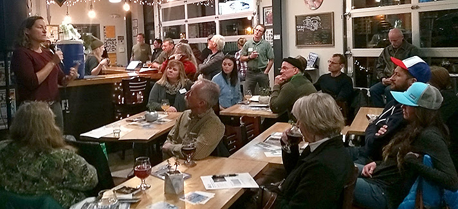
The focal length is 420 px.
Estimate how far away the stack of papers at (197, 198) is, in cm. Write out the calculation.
Edge pixels: (180, 197), (213, 197)
Actual size ≈ 16.6 cm
Apparent size = 213 - 180 = 33 px
Distance from the camera = focal length × actual size / apparent size = 420 × 16.6 / 33 = 211.3 cm
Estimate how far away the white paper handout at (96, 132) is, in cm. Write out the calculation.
Edge pixels: (80, 136), (112, 126)
Actual size ≈ 29.3 cm
Apparent size = √((112 - 80)² + (136 - 126)²) = 34 px
Distance from the camera = focal length × actual size / apparent size = 420 × 29.3 / 34 = 361.9 cm
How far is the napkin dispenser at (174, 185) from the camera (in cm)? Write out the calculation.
Edge pixels: (174, 172), (174, 195)
Actual size ≈ 11.5 cm
Apparent size = 195 - 172 = 23 px
Distance from the camera = focal length × actual size / apparent size = 420 × 11.5 / 23 = 210.0 cm
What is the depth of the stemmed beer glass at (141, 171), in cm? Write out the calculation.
Edge pixels: (143, 156), (143, 190)
Actual size ≈ 18.1 cm
Apparent size = 190 - 156 = 34 px
Distance from the camera = focal length × actual size / apparent size = 420 × 18.1 / 34 = 223.6 cm
